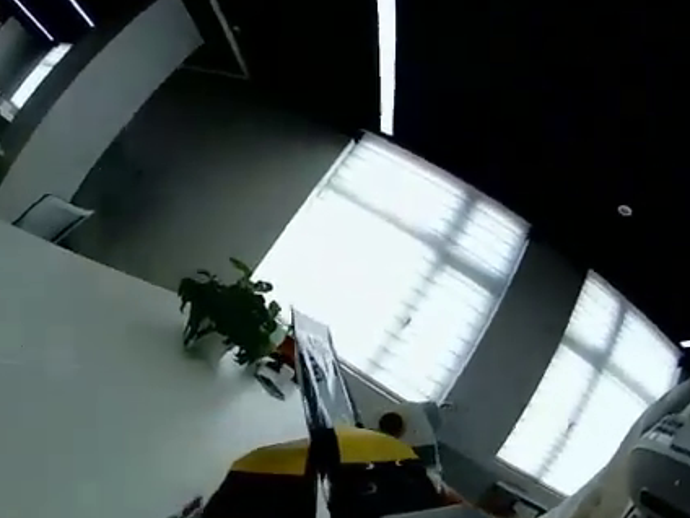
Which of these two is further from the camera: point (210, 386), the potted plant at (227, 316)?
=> The potted plant at (227, 316).
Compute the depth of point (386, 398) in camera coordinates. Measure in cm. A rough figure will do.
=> Approximately 236 cm.
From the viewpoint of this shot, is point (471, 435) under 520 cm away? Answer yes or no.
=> Yes.
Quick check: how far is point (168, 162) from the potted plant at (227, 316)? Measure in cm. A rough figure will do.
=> Approximately 253 cm.
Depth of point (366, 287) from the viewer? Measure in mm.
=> Approximately 2618 mm.
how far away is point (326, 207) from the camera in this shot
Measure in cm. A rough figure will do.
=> Approximately 280 cm.
